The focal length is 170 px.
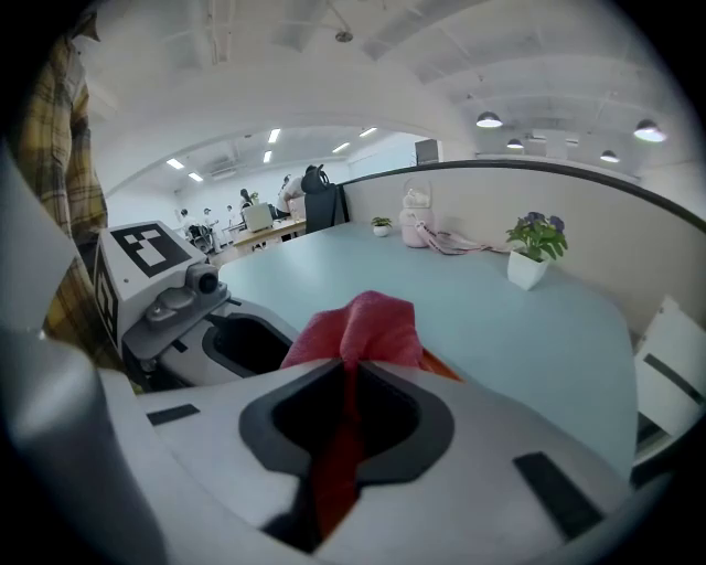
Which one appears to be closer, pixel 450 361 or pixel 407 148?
pixel 450 361

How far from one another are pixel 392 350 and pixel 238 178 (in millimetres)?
6338

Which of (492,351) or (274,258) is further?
(274,258)

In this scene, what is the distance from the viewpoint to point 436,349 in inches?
7.79

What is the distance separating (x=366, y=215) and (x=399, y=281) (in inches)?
25.59

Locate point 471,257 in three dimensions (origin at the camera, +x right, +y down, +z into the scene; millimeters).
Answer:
(315, -53, 390)

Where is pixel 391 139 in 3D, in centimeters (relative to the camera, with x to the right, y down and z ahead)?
(117.0, -437.5, 430.7)

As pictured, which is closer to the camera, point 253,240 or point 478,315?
point 478,315

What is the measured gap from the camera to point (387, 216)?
761 millimetres

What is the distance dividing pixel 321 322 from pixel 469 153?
21.319ft

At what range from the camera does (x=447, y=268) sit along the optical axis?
0.37 m

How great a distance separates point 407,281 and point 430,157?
5.45 meters

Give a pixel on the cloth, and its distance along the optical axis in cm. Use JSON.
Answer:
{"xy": [364, 327], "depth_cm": 11.6}

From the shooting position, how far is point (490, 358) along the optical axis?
16.5 centimetres

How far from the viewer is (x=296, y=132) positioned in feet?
12.02

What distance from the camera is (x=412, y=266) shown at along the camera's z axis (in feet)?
1.31

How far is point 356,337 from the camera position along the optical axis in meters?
0.11

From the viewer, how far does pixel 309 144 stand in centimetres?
429.6

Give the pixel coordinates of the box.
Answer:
(445,365)
